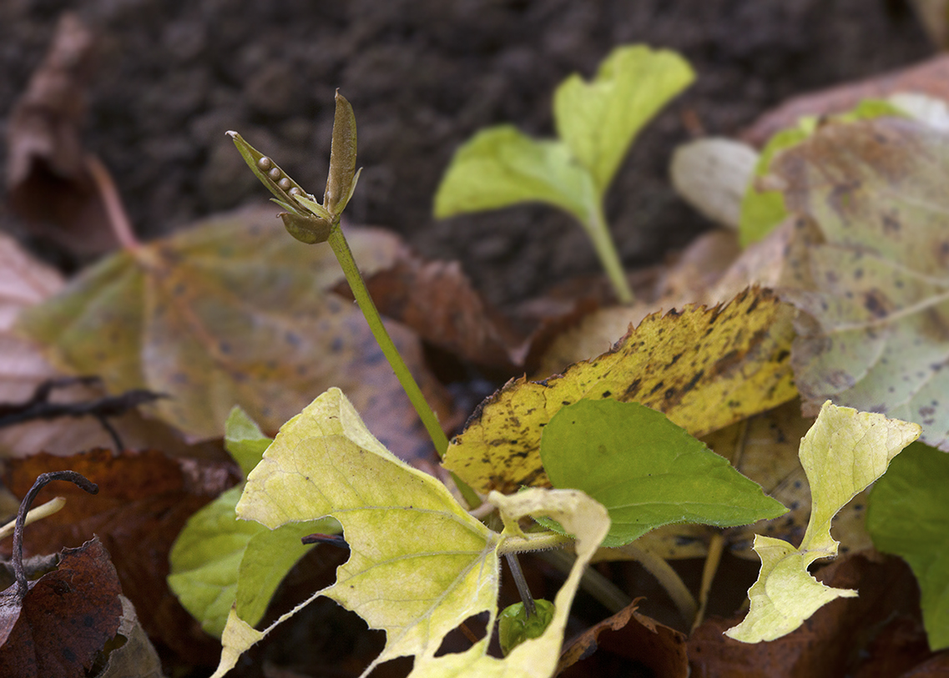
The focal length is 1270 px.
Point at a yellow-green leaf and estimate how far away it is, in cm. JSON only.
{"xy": [644, 374], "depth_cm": 13.0}
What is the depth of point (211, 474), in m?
0.148
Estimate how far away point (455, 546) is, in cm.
12.0
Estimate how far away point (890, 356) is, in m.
0.148
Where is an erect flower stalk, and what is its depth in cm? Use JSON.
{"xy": [327, 230], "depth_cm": 11.4}
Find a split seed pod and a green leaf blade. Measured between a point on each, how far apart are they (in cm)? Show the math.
Split seed pod: at (341, 158), depth ~ 11.3 cm
Green leaf blade: at (370, 519), depth ~ 12.0 cm
Gap in the image plane ~ 3.3 cm
Depth gap = 12.0 - 11.3 = 0.7 cm
Distance = sqrt(gap in the image plane**2 + depth gap**2) = sqrt(3.3**2 + 0.7**2) = 3.4 cm
